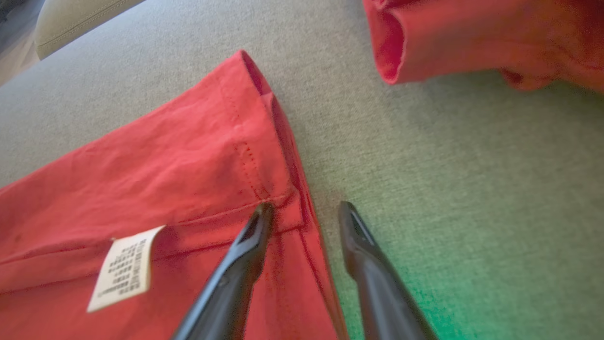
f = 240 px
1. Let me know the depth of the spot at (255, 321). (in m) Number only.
0.092
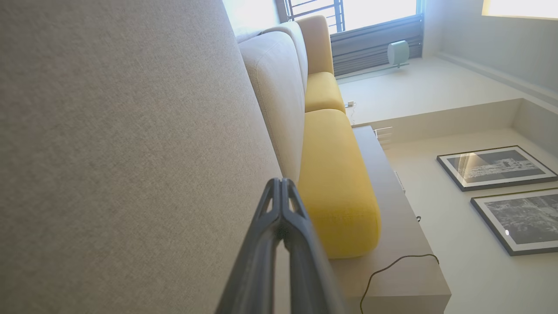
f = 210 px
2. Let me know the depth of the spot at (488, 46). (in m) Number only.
2.234
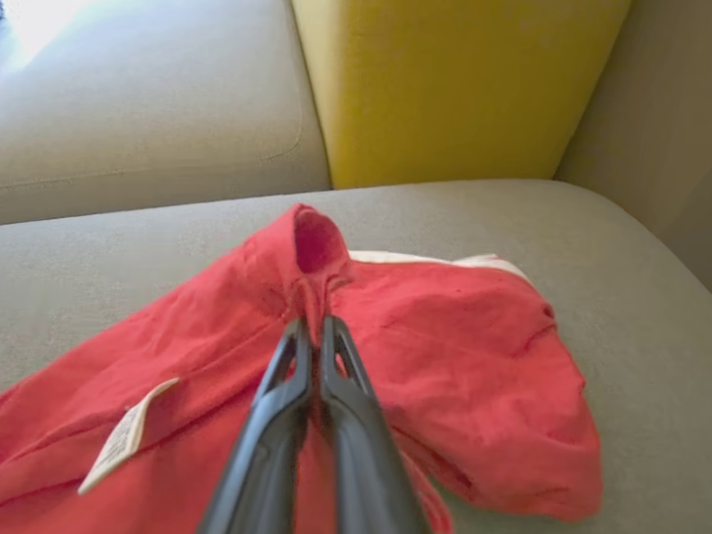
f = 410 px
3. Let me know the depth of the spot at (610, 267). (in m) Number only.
0.367
